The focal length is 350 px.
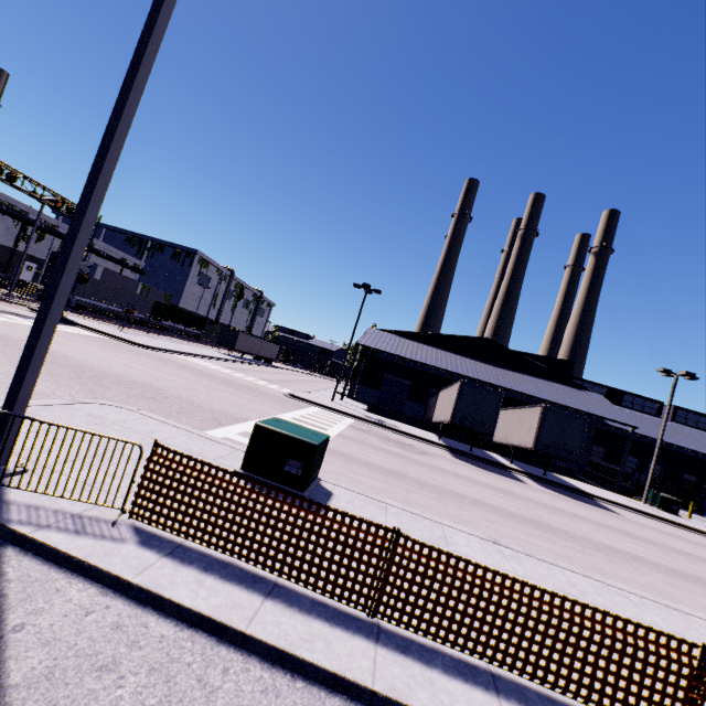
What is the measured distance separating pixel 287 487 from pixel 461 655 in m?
3.93

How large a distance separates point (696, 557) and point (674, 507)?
13.6 meters

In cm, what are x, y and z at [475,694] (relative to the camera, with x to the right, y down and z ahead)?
(119, 330, 341)

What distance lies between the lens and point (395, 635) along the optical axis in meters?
3.87

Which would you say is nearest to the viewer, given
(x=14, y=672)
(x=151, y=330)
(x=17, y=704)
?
(x=17, y=704)

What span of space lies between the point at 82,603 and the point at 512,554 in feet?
24.3

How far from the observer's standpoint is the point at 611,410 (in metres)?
31.1

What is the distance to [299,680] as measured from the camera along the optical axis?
124 inches

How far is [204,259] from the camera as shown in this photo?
67.3 m

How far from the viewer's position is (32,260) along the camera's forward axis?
4791 cm

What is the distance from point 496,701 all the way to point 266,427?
16.8 ft

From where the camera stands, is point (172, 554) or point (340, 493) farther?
point (340, 493)

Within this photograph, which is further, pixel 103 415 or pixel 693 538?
pixel 693 538

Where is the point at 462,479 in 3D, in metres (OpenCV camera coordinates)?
(4.68, 5.39, 15.05)

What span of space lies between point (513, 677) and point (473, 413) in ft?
59.9

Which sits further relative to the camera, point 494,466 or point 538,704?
point 494,466

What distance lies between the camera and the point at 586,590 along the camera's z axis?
6715mm

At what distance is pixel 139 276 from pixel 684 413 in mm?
85587

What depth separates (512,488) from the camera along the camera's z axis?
1667cm

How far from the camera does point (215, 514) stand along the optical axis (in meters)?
4.34

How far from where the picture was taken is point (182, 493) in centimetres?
440

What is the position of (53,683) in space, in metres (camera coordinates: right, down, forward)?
(-2.13, 2.35, 2.51)

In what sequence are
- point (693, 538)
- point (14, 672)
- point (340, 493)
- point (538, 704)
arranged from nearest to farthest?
point (14, 672), point (538, 704), point (340, 493), point (693, 538)
